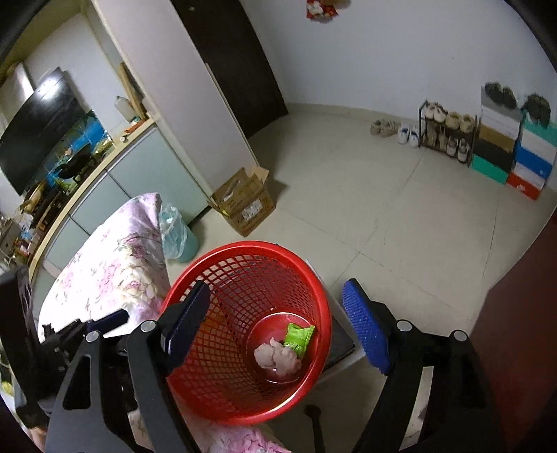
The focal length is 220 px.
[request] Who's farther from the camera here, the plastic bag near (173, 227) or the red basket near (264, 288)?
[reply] The plastic bag, it's more distant.
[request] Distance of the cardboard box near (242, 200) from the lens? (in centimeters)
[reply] The depth is 109.6 cm.
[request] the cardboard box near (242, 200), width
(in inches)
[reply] It measures about 11.8 in.
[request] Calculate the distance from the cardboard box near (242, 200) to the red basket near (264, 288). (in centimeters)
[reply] Best guess: 83.4 cm.
